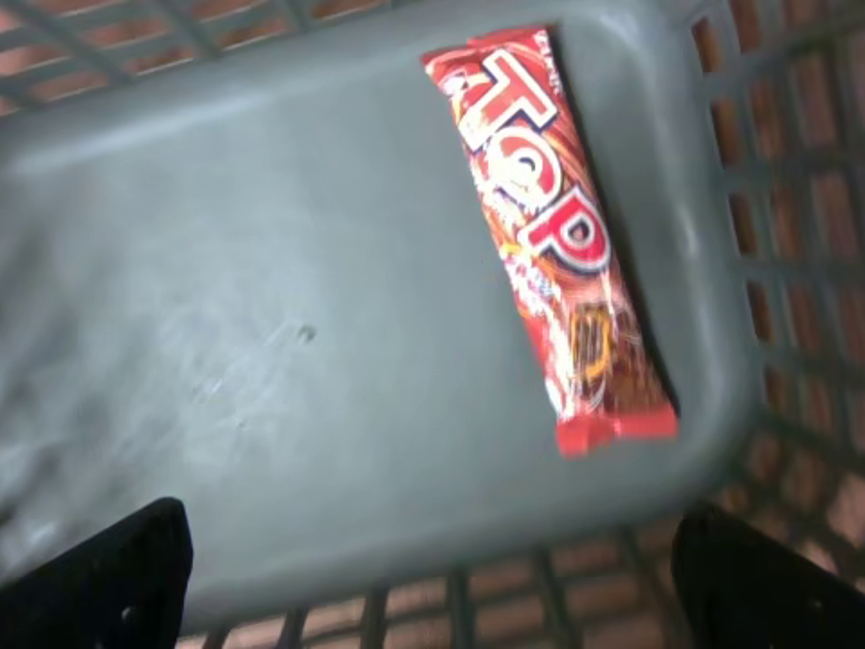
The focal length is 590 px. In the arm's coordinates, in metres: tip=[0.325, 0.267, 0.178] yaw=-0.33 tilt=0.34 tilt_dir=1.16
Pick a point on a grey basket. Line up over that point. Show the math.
Grey basket: pixel (838, 152)
Going straight down, the gripper lands at: (415, 357)
Error right in the image ≈ 0.131 m
Error up in the image ≈ 0.078 m
Image right, in the arm's axes = (cos(yaw), sin(yaw)) = (cos(-0.33), sin(-0.33)) = (0.946, -0.324)
Image up, in the arm's axes = (-sin(yaw), cos(yaw)) = (0.324, 0.946)
Move = error right × image right + error up × image up = 0.131 × (0.946, -0.324) + 0.078 × (0.324, 0.946) = (0.149, 0.031) m
Goal = tip + move = (0.325, 0.267) + (0.149, 0.031) = (0.474, 0.298) m
Distance to move = √(0.149² + 0.031²) = 0.152 m
Lined up before the move (within 0.02 m)? 0.152 ≥ 0.02, so no
